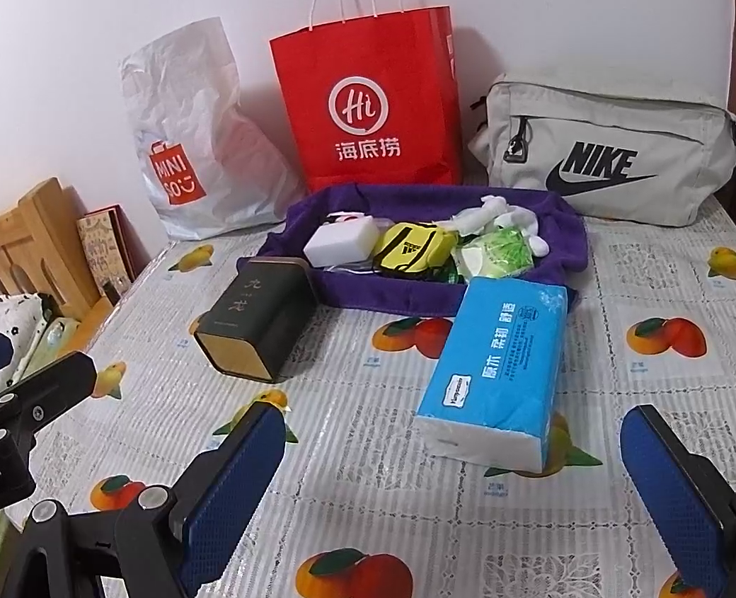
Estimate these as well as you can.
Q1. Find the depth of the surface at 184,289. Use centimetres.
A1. 58.1

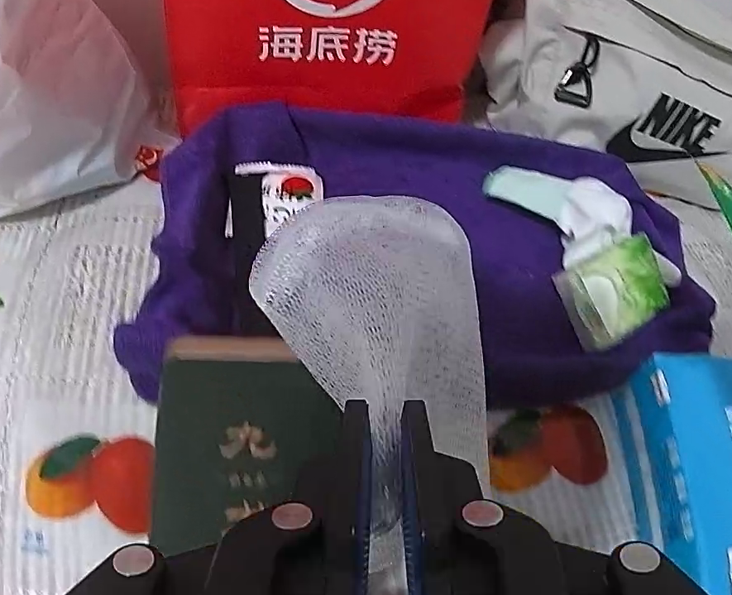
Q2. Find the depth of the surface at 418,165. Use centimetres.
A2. 38.1

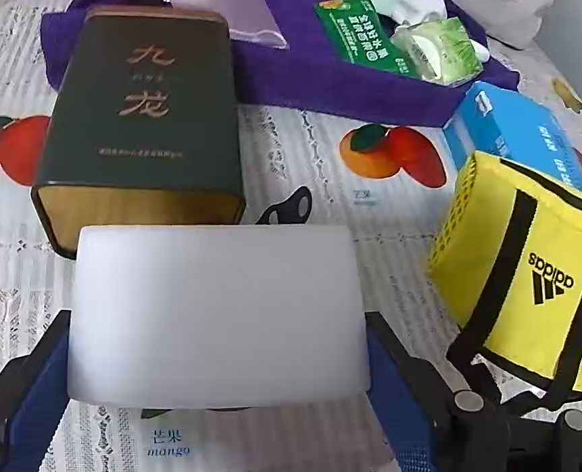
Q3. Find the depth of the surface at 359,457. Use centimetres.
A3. 16.6

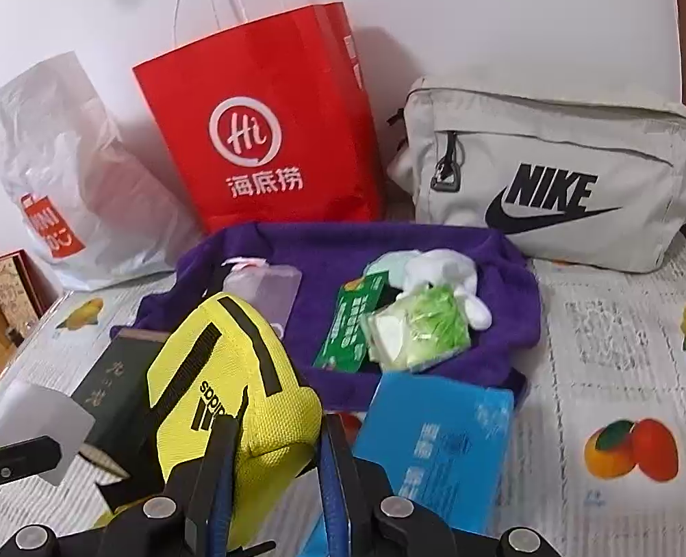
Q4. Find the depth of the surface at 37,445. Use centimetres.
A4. 16.0

